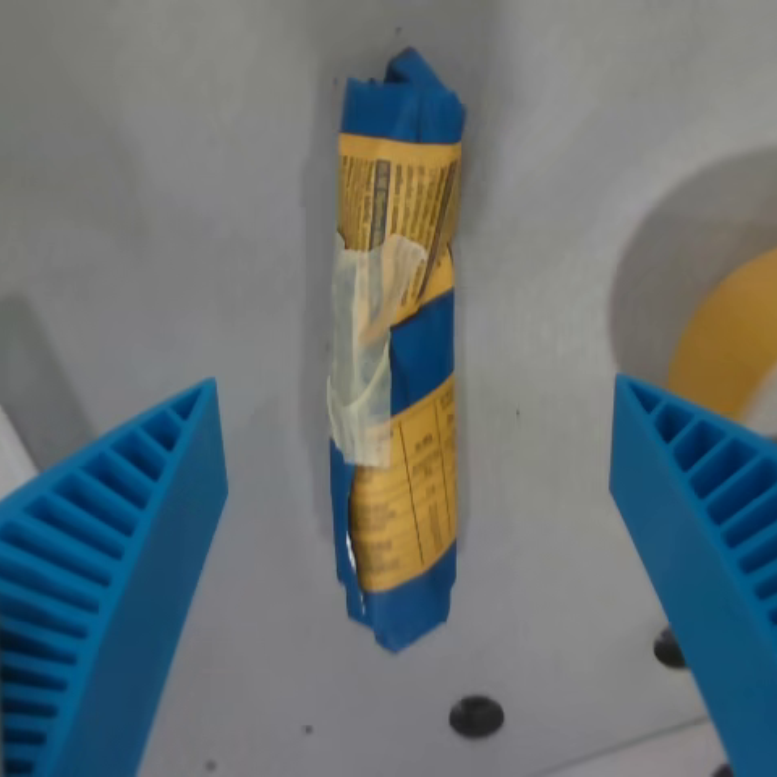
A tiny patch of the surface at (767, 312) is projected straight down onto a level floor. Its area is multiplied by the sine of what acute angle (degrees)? 2
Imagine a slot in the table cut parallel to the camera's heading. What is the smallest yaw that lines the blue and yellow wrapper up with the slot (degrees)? 2
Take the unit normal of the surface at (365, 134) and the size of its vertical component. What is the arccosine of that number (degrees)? 54
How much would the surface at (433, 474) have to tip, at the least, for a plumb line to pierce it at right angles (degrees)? 52
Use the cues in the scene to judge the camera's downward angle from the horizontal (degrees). 67
